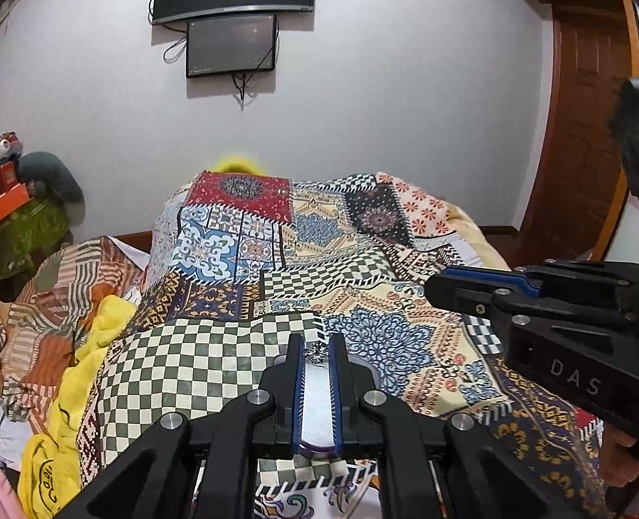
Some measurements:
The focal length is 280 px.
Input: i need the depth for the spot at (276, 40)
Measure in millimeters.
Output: 996mm
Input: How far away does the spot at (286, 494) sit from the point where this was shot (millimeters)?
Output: 164mm
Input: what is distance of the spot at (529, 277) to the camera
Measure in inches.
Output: 4.6in
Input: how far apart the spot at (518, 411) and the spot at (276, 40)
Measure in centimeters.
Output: 144.7cm
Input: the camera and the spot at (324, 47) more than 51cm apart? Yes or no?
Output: Yes
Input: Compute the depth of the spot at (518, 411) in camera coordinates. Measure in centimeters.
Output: 19.3cm
